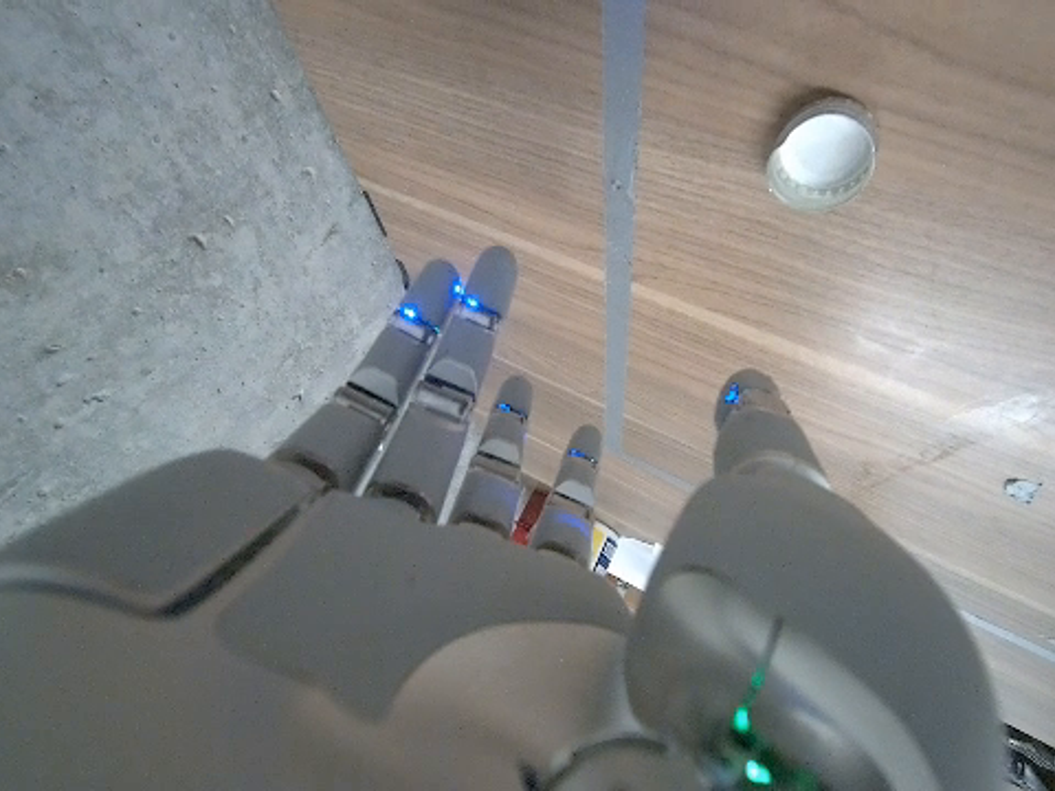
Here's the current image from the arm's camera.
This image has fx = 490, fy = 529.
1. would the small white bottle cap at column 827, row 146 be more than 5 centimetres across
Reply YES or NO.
NO.
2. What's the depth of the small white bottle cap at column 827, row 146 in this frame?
That's 19.1 centimetres.
